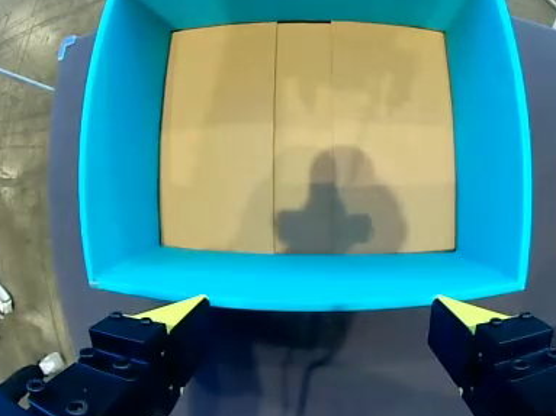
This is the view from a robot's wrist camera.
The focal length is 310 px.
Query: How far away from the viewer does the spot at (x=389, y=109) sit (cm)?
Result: About 31.8 centimeters.
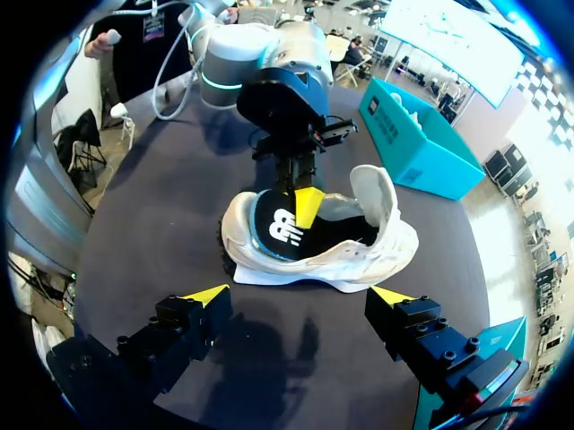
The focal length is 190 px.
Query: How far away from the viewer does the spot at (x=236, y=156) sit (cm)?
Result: About 34.1 centimeters.
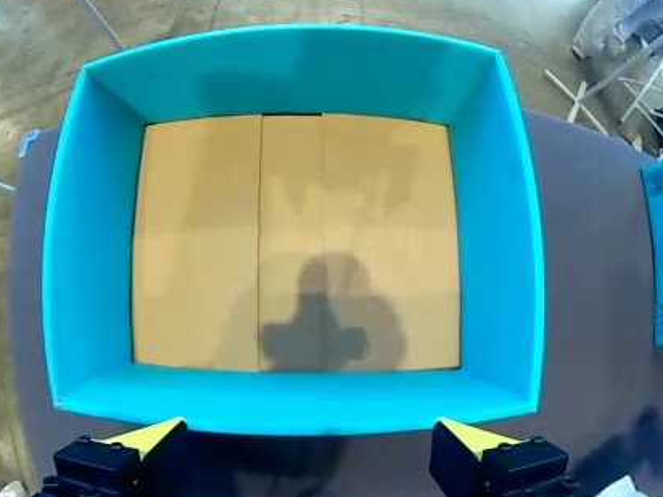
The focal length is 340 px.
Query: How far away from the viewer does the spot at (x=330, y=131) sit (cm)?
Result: About 36.1 centimeters.
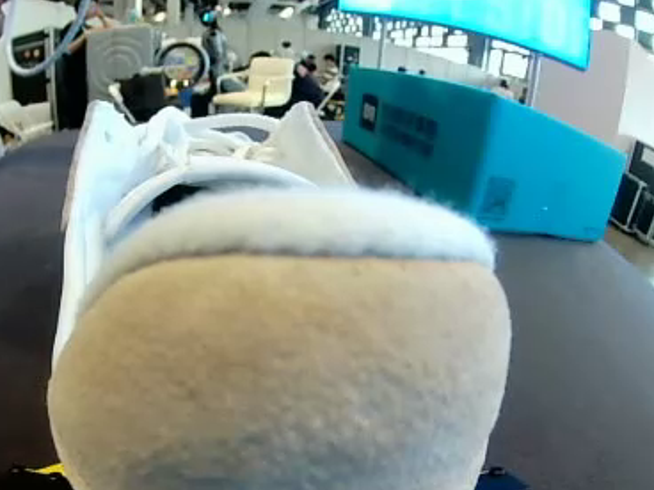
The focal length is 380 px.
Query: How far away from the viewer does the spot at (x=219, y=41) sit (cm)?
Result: About 288.5 centimeters.
